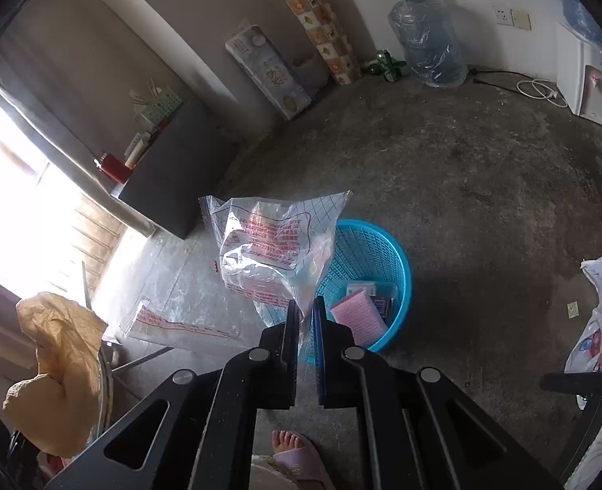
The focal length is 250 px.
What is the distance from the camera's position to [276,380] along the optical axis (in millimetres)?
71

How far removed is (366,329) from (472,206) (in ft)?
1.372

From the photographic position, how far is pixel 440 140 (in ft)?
2.137

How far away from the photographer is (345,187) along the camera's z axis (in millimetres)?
755

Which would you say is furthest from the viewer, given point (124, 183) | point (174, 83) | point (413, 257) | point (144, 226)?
point (144, 226)

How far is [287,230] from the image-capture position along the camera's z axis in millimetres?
118

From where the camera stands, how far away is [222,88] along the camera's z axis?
0.968m

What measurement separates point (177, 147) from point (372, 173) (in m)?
0.849

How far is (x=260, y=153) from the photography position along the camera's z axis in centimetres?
110.5

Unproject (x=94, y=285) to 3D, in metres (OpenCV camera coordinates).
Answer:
(-2.025, 0.392, 1.768)

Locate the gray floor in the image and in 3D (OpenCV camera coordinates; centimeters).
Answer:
(487, 190), at (49.3, -14.6, 50.7)

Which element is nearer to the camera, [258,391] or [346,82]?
[258,391]

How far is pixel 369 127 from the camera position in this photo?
833 mm

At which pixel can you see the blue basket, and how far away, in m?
(376,271), 0.521 m

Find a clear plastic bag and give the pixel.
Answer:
[270,247]

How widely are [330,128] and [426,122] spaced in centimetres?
39.2

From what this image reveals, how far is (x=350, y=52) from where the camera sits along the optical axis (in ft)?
3.095

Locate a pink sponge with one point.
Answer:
(358, 323)

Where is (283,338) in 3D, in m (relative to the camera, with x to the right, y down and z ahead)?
(-0.007, 0.036, 0.090)

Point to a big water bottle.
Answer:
(427, 38)

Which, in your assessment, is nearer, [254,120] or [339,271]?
[339,271]

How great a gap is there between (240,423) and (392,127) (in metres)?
0.932
